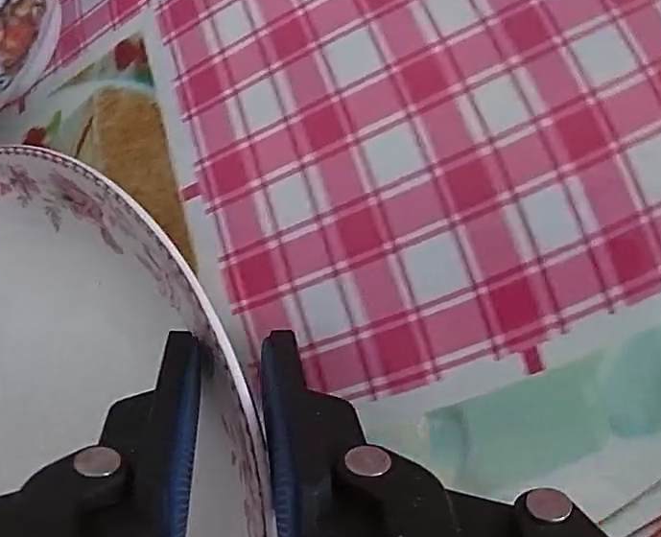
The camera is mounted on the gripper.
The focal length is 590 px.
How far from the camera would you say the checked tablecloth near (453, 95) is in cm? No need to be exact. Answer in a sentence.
It's roughly 12 centimeters from the lens.

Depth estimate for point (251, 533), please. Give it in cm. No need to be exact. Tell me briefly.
11 centimeters from the camera.

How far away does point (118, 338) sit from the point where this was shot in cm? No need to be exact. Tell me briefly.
Looks like 14 centimeters.

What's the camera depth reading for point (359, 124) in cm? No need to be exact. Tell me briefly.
13 centimeters, roughly.

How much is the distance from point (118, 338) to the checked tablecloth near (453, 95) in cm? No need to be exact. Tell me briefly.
10 centimeters

